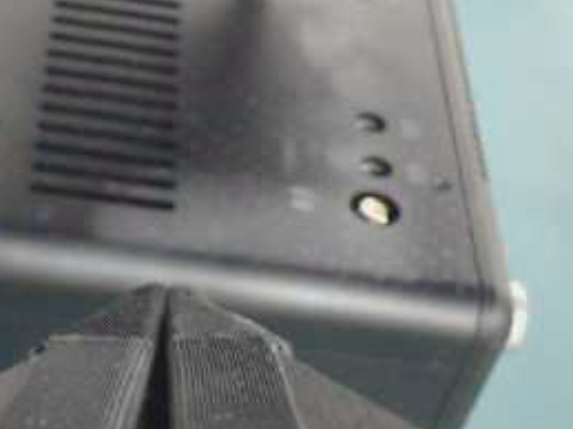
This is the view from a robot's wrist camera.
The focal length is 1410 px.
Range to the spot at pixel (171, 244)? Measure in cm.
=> Estimated at 27.3 centimetres.
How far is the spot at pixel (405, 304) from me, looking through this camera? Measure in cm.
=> About 28.0 centimetres.
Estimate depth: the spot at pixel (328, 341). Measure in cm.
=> The spot at pixel (328, 341) sits about 28.1 centimetres away.
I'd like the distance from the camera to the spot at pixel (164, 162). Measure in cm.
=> It's about 28.9 centimetres away.
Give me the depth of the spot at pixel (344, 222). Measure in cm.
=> Around 28.8 centimetres.
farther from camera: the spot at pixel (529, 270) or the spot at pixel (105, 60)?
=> It's the spot at pixel (529, 270).
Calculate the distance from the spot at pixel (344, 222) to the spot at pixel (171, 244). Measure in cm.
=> It's about 3.8 centimetres.
